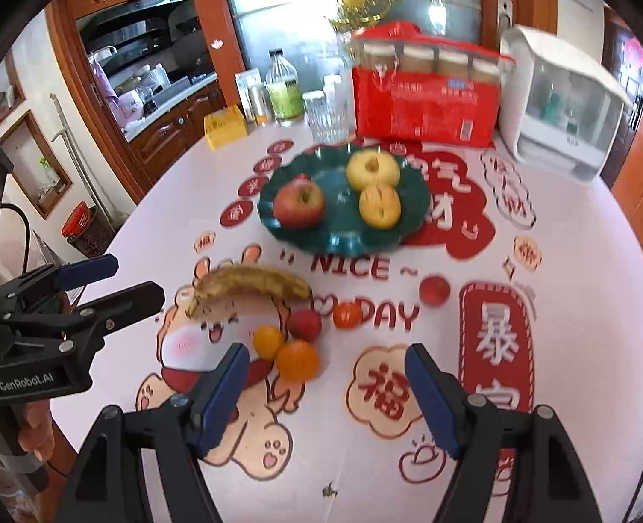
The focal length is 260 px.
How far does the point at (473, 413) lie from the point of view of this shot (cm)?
6.2 cm.
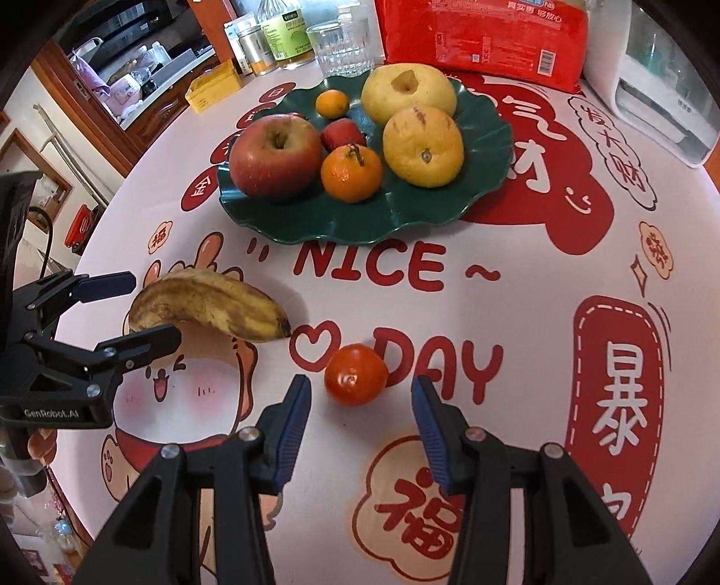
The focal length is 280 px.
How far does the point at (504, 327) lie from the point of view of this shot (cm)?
13.4 cm.
